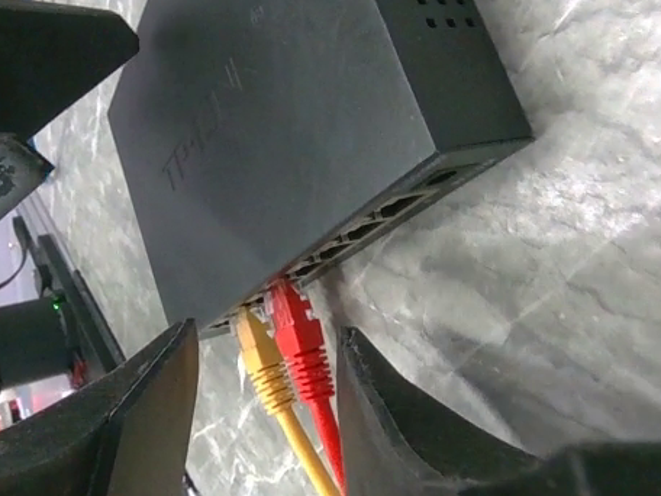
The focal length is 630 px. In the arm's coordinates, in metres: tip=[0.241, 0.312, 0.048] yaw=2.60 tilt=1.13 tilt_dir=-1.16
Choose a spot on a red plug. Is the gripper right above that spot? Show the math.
Red plug: at (296, 325)
Where the gripper would land: (382, 308)
Gap right in the picture ≈ -0.016 m
Gap up in the picture ≈ -0.008 m
Picture right, in the arm's axes = (cos(yaw), sin(yaw)) = (cos(2.60), sin(2.60)) = (-0.857, 0.516)
Picture up, in the arm's axes = (-sin(yaw), cos(yaw)) = (-0.516, -0.857)
Move = gap right · picture right + gap up · picture up = -0.016 · (-0.857, 0.516) + (-0.008) · (-0.516, -0.857) = (0.018, -0.001) m
Goal = tip + move = (0.241, 0.312) + (0.018, -0.001) = (0.259, 0.311) m
Distance to move = √(0.018² + (-0.001)²) = 0.018 m
Lined up (within 0.02 m)? 0.018 < 0.02, so yes
